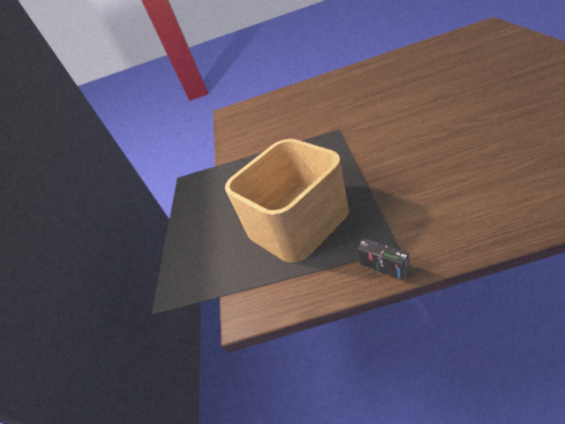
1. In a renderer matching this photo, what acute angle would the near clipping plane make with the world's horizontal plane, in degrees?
around 48°
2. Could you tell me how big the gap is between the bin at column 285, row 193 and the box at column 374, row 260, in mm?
around 80mm
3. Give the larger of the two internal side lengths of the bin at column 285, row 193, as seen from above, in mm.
around 154mm
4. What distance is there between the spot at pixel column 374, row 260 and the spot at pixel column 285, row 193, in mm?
around 263mm
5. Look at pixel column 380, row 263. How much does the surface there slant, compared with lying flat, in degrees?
around 90°
